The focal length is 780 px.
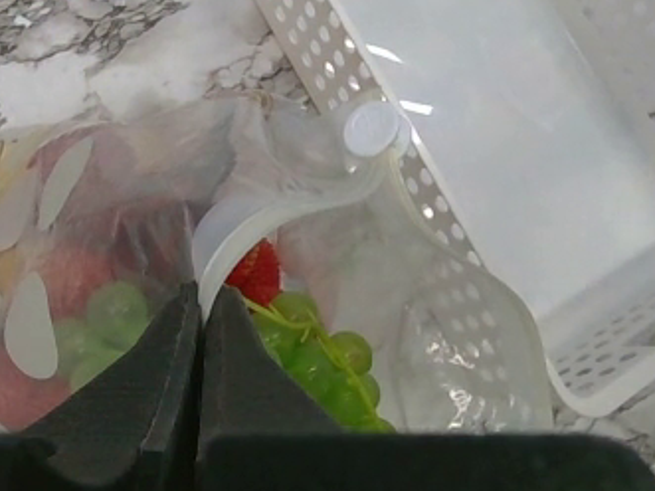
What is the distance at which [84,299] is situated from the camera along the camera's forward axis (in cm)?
22.2

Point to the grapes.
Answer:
(321, 367)

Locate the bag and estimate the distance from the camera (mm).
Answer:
(58, 294), 226 mm

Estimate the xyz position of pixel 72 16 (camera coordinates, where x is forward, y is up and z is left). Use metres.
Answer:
(0.404, 0.124, 0.139)

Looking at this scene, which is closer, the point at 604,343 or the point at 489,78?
the point at 604,343

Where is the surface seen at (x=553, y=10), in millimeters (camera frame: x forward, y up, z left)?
(519, 154, -147)

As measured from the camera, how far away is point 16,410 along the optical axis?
0.733ft

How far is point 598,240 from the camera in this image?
19.33 inches

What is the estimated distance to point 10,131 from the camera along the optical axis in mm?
379

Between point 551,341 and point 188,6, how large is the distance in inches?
11.06

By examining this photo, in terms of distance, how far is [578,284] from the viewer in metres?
0.479

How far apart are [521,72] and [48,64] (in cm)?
28.9

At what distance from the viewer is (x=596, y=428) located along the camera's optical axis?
1.519 feet

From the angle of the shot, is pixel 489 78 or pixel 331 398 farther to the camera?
pixel 489 78

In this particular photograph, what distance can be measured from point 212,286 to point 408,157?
24.7cm

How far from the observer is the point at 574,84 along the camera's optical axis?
1.677 feet

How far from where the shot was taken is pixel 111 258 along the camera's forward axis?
22.0cm

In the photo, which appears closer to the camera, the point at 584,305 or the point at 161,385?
the point at 161,385

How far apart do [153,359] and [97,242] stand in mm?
130
